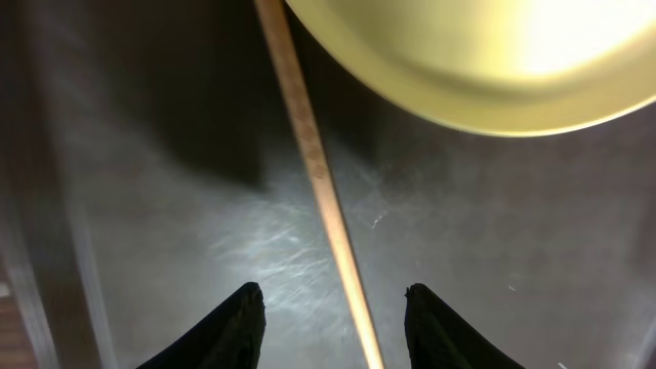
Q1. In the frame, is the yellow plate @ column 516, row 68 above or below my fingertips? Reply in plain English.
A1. In the frame, the yellow plate @ column 516, row 68 is above the fingertips.

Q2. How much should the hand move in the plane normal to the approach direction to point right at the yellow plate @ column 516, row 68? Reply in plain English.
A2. About 65 millimetres to the right and 58 millimetres up.

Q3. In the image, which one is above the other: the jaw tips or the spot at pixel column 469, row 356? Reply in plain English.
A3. The jaw tips appear above the spot at pixel column 469, row 356 in the image.

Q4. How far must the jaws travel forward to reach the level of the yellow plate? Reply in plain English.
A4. Something like 51 millimetres.

